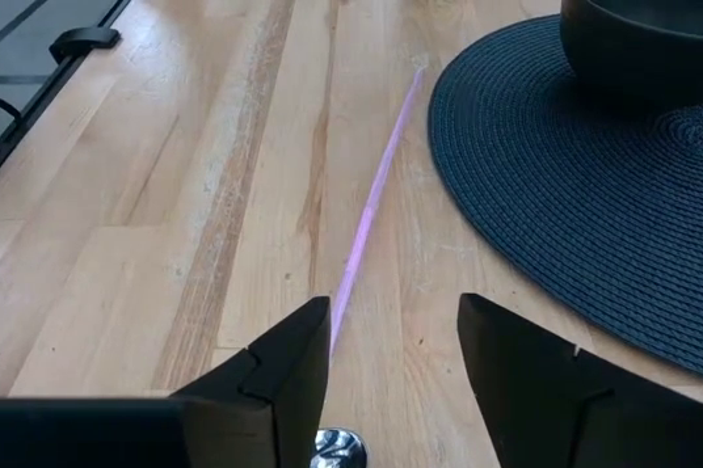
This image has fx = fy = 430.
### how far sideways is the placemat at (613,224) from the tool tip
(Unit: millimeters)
Roughly 145 millimeters to the right for the placemat at (613,224).

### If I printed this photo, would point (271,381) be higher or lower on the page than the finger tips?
Point (271,381) is lower in the photo.

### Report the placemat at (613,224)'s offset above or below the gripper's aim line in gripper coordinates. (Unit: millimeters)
The up/down offset of the placemat at (613,224) from the tool axis, in the end effector's frame, is 25 millimeters down.

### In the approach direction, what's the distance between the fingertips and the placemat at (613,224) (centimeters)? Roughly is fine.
14 centimeters ahead.

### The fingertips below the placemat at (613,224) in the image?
Yes.

